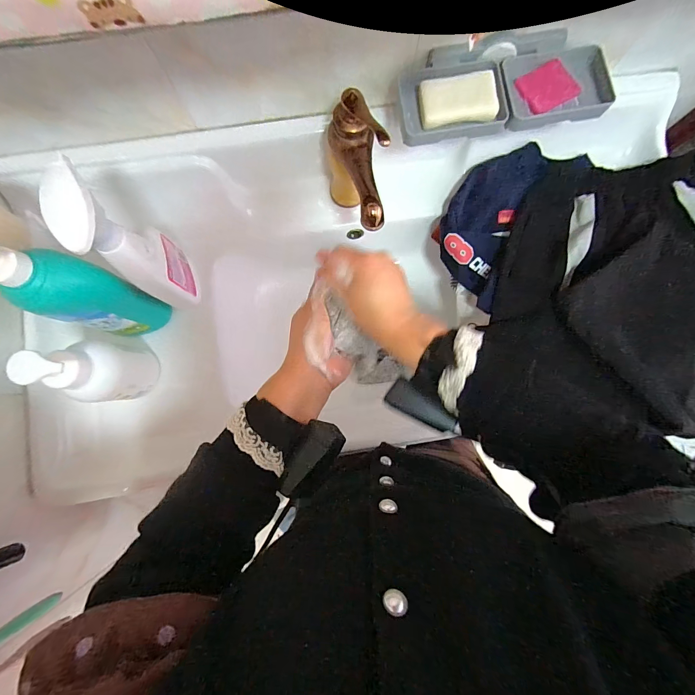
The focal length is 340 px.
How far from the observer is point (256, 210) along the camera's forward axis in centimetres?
56.5

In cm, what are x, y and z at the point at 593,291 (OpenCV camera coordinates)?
(35.9, -8.2, 49.9)

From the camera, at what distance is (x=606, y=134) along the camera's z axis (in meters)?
0.590

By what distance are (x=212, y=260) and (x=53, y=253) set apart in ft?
0.757

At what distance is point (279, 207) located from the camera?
0.575 m

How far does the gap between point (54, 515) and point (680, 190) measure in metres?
1.072

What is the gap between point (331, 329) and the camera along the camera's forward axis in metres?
0.342

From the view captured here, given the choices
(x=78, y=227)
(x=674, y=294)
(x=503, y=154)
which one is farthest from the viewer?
(x=503, y=154)

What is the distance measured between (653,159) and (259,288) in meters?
0.700

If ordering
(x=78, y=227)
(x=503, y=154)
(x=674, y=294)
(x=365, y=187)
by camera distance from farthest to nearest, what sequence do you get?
(x=503, y=154) → (x=674, y=294) → (x=365, y=187) → (x=78, y=227)

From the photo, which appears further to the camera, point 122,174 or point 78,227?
point 122,174

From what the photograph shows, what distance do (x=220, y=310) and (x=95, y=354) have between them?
19.8 centimetres

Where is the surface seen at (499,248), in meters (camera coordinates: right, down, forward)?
(0.254, -0.165, 0.571)

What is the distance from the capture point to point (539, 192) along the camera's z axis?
1.827 feet

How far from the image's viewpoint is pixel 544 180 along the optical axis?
558 millimetres

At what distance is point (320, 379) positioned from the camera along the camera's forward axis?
1.086 feet

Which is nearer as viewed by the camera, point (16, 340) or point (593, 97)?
point (593, 97)

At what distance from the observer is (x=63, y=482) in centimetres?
51.3

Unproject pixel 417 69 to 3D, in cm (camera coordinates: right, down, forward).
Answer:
(9.1, -35.8, 43.9)

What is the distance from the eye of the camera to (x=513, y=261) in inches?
21.85

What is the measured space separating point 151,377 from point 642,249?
765 millimetres

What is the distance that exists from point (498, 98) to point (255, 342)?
503 millimetres

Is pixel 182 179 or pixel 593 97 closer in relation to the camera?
pixel 593 97
